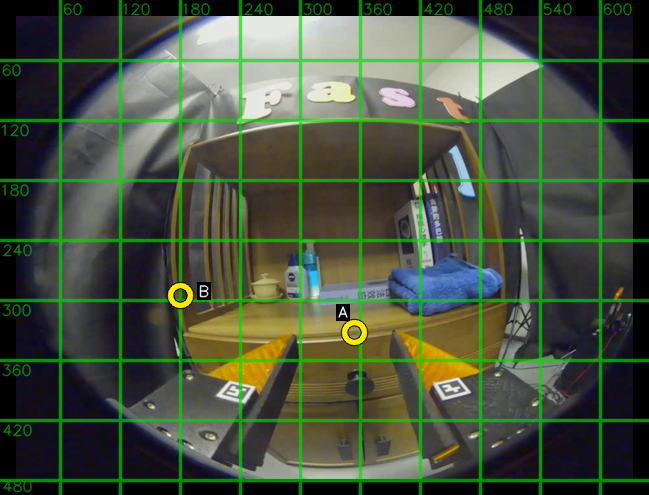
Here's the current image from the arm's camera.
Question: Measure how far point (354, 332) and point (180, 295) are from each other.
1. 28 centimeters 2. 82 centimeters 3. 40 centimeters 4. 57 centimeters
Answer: 1

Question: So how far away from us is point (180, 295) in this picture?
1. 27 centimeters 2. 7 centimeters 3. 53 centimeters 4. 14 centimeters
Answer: 1

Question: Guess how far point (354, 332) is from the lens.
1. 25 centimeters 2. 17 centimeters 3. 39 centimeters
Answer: 1

